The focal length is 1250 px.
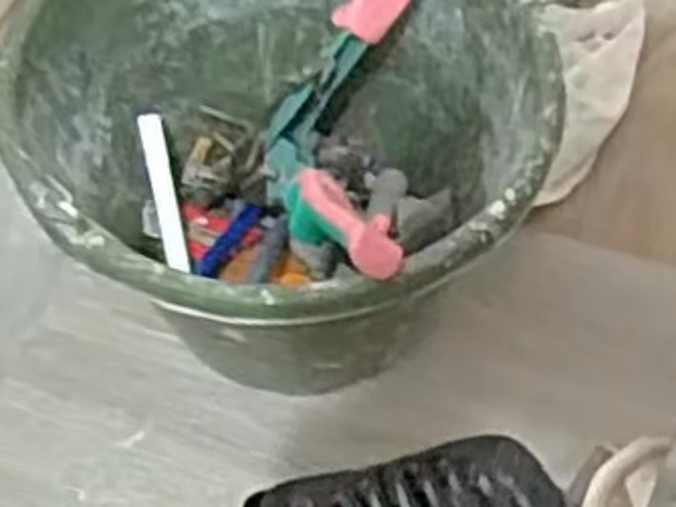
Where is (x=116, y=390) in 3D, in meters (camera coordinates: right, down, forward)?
(-0.120, 0.075, 0.690)

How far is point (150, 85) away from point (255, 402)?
181mm

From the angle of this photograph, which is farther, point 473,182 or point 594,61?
point 594,61

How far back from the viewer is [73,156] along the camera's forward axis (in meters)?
0.637

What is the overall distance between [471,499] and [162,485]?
514 mm

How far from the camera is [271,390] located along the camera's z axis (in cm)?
68.0

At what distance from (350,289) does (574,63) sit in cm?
32.6

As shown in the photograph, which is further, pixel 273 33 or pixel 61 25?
pixel 273 33

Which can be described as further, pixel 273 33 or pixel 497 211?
pixel 273 33

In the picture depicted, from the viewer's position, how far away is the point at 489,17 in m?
0.630

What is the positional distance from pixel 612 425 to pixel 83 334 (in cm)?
29.7

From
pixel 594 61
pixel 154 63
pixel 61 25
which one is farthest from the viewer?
pixel 594 61

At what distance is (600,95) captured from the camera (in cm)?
76.0

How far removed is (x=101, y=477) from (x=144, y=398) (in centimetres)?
5.0

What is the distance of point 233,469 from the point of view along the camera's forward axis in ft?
2.156

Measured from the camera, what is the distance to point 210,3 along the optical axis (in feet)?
2.259

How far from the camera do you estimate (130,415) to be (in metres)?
0.681

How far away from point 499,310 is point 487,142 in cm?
10.3

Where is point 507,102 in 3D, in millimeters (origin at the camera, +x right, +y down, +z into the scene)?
(84, -75, 620)

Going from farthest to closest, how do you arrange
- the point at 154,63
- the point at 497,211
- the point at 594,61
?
the point at 594,61, the point at 154,63, the point at 497,211

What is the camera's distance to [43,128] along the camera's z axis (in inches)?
23.86

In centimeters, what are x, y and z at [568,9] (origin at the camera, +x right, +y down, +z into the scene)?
(15.3, -16.3, 83.0)

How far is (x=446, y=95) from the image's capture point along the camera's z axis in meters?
0.684
